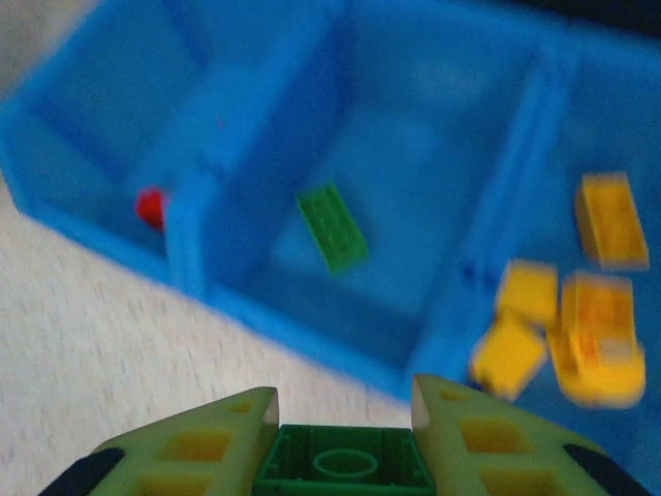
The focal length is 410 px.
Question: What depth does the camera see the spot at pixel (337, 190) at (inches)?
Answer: 13.2 in

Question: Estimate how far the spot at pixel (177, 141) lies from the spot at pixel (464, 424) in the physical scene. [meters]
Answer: 0.363 m

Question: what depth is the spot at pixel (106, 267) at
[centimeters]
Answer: 33.0 cm

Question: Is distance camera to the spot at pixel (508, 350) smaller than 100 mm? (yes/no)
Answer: No

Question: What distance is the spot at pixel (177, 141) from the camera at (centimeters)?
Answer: 36.6 cm

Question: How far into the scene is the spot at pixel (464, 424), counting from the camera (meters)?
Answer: 0.070 m

